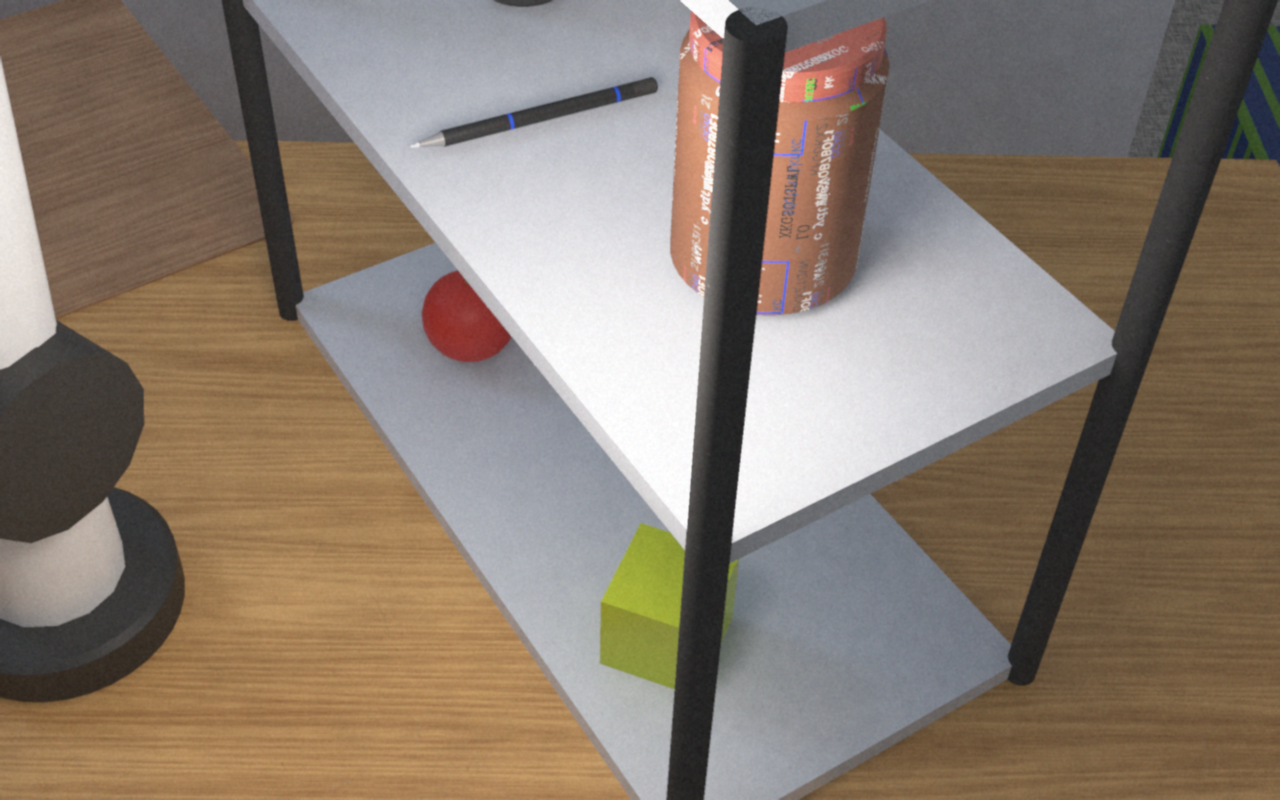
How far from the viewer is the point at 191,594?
0.96 meters

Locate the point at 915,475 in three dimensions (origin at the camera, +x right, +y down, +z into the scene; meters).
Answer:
(0.176, 0.048, 1.044)

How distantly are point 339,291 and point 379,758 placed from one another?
363 mm

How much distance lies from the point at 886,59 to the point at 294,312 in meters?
0.55

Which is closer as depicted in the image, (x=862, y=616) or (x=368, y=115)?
(x=368, y=115)

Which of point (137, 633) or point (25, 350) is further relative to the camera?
point (137, 633)

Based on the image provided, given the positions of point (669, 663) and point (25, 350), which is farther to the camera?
point (669, 663)

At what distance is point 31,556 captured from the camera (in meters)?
0.86

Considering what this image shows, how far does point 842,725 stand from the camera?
0.90m

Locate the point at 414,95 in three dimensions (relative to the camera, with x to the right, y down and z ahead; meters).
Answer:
(-0.119, -0.161, 0.867)

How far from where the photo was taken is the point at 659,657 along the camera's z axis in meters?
0.90

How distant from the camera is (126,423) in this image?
0.84 m

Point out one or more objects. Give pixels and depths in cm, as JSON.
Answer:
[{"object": "pen", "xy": [540, 113], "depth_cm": 84.7}]

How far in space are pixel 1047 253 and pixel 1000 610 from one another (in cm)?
33.2

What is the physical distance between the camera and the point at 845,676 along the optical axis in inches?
36.27

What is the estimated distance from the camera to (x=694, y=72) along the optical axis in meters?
0.69

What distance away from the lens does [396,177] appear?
0.82 m

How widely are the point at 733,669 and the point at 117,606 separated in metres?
0.35
